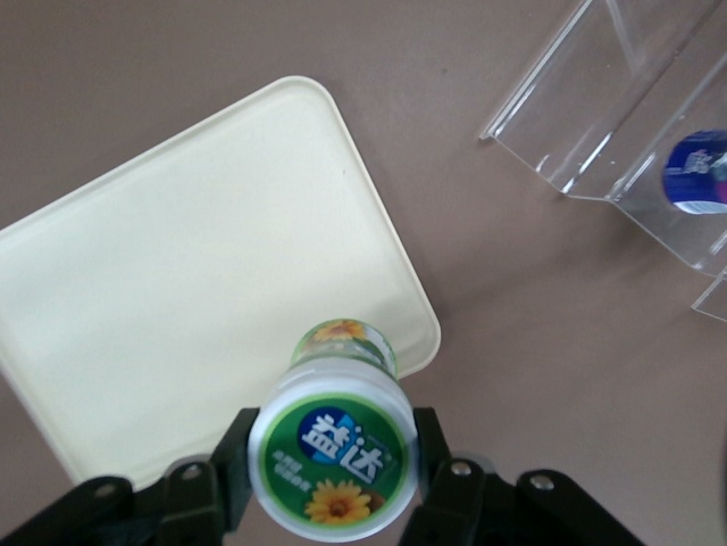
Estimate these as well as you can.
Q: To pick up the green label seen at (x=334, y=461), how wide is it across?
A. 2.4 cm
B. 4.4 cm
A: B
